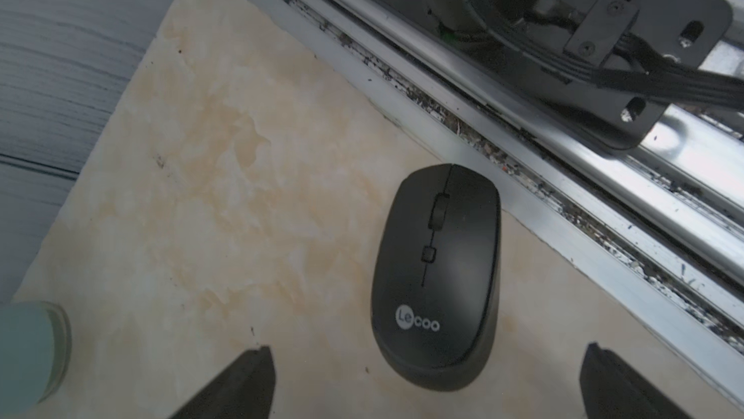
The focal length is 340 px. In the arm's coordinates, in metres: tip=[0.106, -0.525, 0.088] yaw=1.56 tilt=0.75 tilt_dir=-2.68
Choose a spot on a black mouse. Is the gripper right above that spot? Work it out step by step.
Black mouse: at (438, 277)
Where the gripper would land: (459, 320)
Error right in the image ≈ -0.009 m
Error up in the image ≈ 0.015 m
Image right, in the arm's axes = (cos(yaw), sin(yaw)) = (cos(1.56), sin(1.56)) = (0.011, 1.000)
Image up, in the arm's axes = (-sin(yaw), cos(yaw)) = (-1.000, 0.011)
Move = error right × image right + error up × image up = -0.009 × (0.011, 1.000) + 0.015 × (-1.000, 0.011) = (-0.015, -0.009) m
Target = tip + move = (0.106, -0.525) + (-0.015, -0.009) = (0.091, -0.534) m
Length of the move = √((-0.015)² + (-0.009)²) = 0.017 m
Lined up (within 0.02 m)? 0.017 < 0.02, so yes
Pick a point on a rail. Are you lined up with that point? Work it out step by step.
Rail: at (602, 183)
Where the gripper would land: (459, 320)
Error right in the image ≈ 0.058 m
Error up in the image ≈ 0.053 m
Image right, in the arm's axes = (cos(yaw), sin(yaw)) = (cos(1.56), sin(1.56)) = (0.011, 1.000)
Image up, in the arm's axes = (-sin(yaw), cos(yaw)) = (-1.000, 0.011)
Move = error right × image right + error up × image up = 0.058 × (0.011, 1.000) + 0.053 × (-1.000, 0.011) = (-0.052, 0.059) m
Target = tip + move = (0.106, -0.525) + (-0.052, 0.059) = (0.054, -0.466) m
Length of the move = √((-0.052)² + 0.059²) = 0.079 m
Lined up (within 0.02 m)? 0.079 ≥ 0.02, so no
